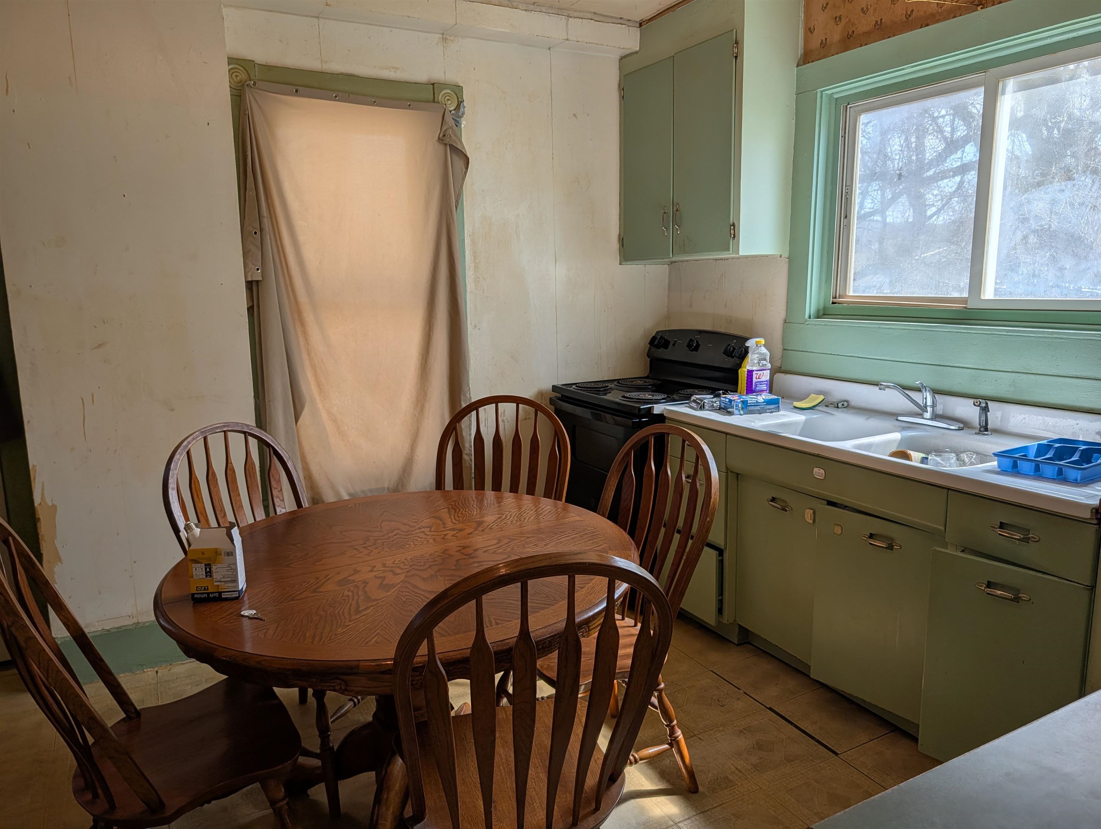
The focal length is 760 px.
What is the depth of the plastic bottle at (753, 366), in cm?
337.2
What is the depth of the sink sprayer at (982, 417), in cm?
264.8
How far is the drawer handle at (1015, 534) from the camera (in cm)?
201.1
